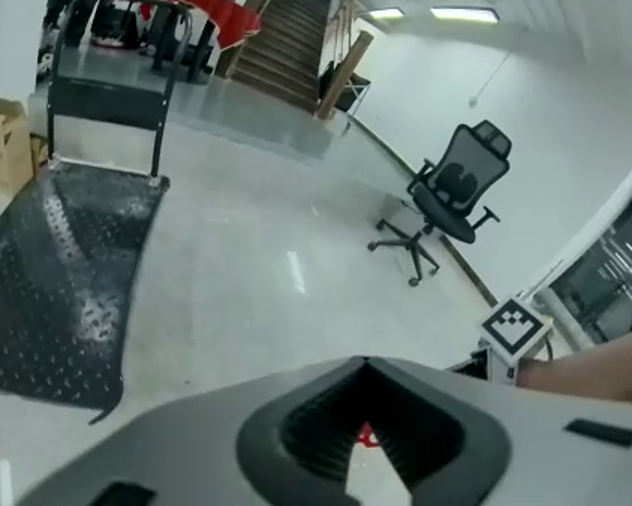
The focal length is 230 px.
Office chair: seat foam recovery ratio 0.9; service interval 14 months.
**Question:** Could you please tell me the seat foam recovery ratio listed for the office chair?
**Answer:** The listed seat foam recovery ratio is 0.9.

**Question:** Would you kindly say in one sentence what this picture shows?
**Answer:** It shows a tilted indoor view over a gripper, with a flatbed cart, an office chair and a staircase in a room with a pale floor.

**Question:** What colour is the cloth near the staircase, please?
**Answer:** The cloth is red.

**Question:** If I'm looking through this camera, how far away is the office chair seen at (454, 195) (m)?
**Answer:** 1.44

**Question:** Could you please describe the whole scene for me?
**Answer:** The view is tilted and shows a pale, shiny floor with a flatbed cart on the left and an office chair near a white wall on the right. A wooden staircase and a red cloth are visible in the background. Part of a gripper fills the bottom of the view, and a bare arm and a black-and-white square marker are at the lower right.

